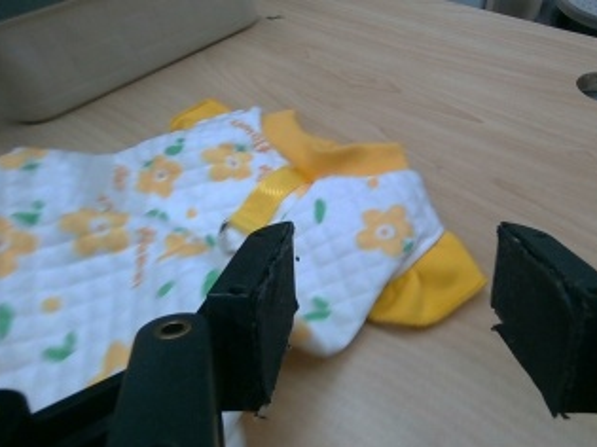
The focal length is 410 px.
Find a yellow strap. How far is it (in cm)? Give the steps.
Pixel: (253, 216)
Edges: (239, 228), (294, 170)
Size in pixels = √((294 − 239)² + (228 − 170)²) = 80 px
True size ≈ 4.6 cm
Distance = focal length × true size / size in pixels = 410 × 4.6 / 80 = 23.6 cm
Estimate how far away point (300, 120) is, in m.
0.306
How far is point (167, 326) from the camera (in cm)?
6.6
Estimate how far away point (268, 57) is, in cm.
37.2
